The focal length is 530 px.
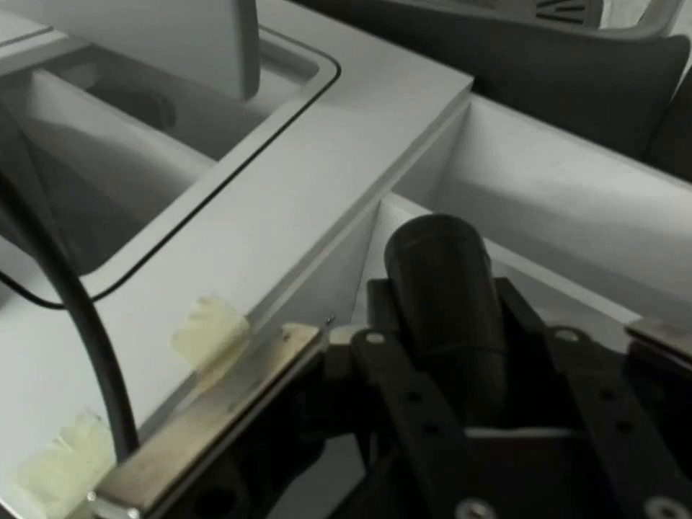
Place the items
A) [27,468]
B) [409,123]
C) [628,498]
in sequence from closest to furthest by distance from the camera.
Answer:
[628,498] < [27,468] < [409,123]

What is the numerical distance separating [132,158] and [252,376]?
206mm

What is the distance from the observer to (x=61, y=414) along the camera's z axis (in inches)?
5.90

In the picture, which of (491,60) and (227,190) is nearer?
(227,190)

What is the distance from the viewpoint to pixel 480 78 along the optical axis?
34.6cm

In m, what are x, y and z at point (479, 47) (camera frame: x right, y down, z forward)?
(0.086, -0.137, 0.340)

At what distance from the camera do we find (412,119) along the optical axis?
0.282 m

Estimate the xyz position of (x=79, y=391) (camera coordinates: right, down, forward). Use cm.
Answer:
(-7.8, 3.9, 15.5)

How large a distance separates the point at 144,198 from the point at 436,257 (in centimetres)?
20.0

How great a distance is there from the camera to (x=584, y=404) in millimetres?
95

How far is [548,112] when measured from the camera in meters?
0.344

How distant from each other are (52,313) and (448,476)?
14.5 centimetres

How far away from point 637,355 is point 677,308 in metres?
0.224

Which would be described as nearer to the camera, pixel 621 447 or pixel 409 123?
pixel 621 447

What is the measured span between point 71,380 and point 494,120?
0.256 m

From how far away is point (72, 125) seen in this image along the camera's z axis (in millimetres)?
293

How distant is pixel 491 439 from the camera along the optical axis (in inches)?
3.73

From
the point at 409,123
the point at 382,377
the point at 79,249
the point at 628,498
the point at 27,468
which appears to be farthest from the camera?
the point at 79,249

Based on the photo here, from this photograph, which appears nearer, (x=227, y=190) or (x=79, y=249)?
(x=227, y=190)

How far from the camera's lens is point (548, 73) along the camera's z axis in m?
0.334

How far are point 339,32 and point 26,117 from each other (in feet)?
0.622

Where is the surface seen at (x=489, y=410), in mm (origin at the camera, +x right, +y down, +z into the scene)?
(33, 35, 122)

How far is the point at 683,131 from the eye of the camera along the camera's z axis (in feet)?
1.076
